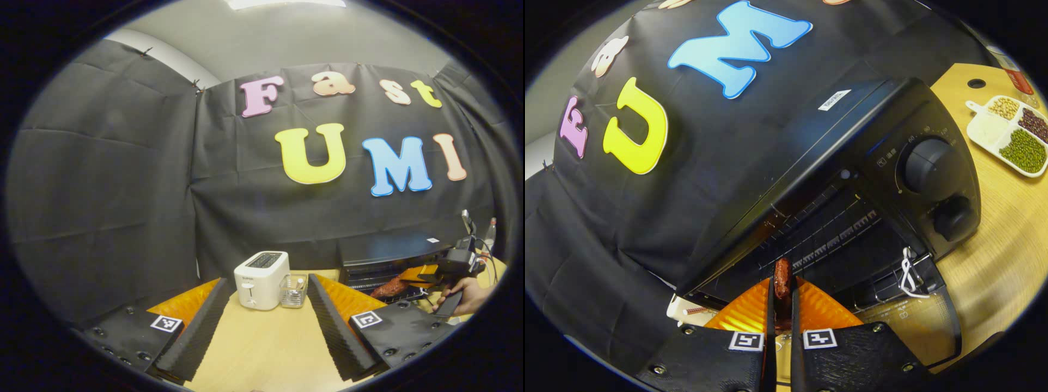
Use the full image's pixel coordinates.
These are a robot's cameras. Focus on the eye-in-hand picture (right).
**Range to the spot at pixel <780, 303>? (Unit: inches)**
It's 4.1 in away.

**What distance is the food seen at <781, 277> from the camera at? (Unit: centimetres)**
About 12.1 cm from the camera.

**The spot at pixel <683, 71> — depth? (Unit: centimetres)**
Close to 33.7 cm.

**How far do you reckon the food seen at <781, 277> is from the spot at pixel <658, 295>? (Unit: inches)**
Approximately 39.4 in.

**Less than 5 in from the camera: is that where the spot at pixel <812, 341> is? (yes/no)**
yes

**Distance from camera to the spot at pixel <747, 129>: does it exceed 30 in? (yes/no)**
no

